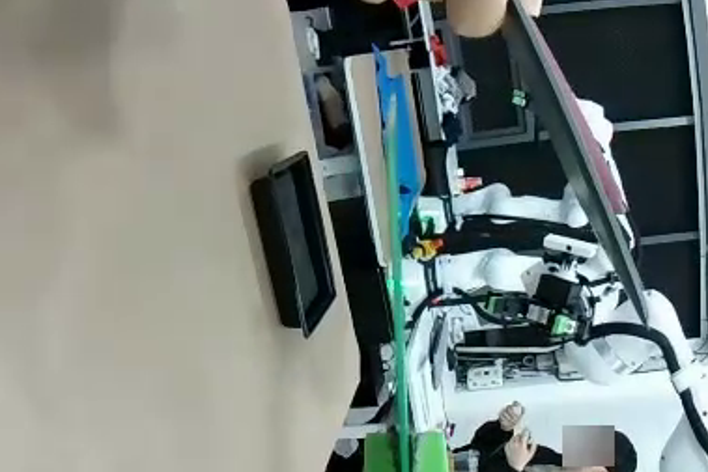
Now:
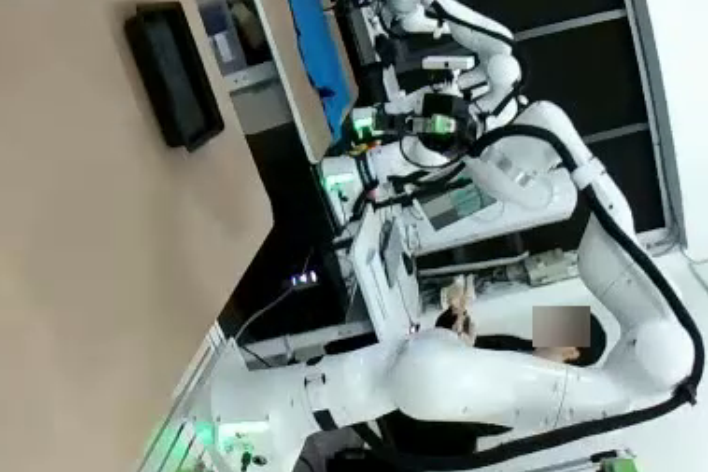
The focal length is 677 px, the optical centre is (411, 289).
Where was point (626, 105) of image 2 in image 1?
[679, 212]
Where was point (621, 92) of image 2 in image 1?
[676, 199]
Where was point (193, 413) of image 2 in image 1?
out of view
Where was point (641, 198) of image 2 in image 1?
[681, 305]
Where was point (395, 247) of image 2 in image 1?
[442, 345]
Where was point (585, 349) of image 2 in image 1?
[613, 469]
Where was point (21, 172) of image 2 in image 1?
[150, 414]
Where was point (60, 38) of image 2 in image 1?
[190, 222]
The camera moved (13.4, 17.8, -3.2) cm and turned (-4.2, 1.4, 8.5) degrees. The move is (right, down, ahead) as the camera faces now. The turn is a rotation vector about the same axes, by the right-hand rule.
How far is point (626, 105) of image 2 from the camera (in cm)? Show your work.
In image 1: (679, 212)
Lens distortion: too large to triangulate
Depth ≈ 465.7 cm
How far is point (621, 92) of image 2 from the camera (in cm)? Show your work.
In image 1: (676, 199)
Lens distortion: too large to triangulate
Depth ≈ 461.5 cm
